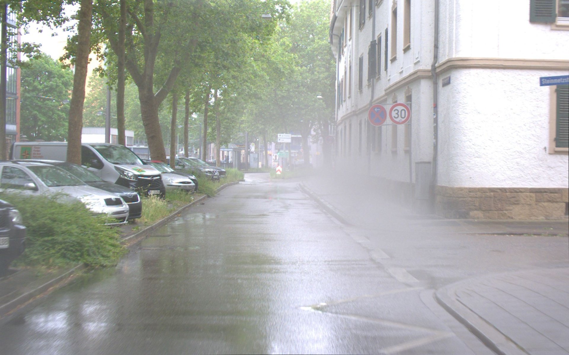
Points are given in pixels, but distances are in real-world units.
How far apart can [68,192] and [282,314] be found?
26.3 feet

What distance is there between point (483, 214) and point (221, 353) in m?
16.8

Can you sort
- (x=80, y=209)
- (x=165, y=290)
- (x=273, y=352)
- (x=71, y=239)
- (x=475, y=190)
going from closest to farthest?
(x=273, y=352), (x=165, y=290), (x=71, y=239), (x=80, y=209), (x=475, y=190)

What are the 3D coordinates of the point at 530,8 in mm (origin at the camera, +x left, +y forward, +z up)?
(-5879, 24091, 3914)

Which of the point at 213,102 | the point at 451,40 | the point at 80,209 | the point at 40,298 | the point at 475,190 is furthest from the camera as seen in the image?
the point at 213,102

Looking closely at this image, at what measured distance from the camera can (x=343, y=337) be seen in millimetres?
8718

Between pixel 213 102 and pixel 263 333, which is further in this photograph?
pixel 213 102

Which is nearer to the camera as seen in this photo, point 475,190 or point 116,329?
point 116,329

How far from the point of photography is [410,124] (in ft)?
89.3

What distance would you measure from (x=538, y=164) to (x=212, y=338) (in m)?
17.1

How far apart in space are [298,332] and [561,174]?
16.7 m

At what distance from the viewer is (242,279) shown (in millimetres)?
12932

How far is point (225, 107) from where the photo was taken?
71.6m

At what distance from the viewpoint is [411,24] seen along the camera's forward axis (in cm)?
3119

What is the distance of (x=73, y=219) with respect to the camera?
1496 cm

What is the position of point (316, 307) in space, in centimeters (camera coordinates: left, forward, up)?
(-35, 1052, -138)

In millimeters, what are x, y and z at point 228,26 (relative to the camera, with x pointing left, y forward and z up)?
(2313, 43669, 6304)

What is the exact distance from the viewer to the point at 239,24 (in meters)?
46.7

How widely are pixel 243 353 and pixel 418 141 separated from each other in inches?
890

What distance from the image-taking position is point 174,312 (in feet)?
33.1

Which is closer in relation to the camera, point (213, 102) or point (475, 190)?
point (475, 190)

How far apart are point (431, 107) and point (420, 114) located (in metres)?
0.36

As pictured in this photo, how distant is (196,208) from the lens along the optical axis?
31.7 metres
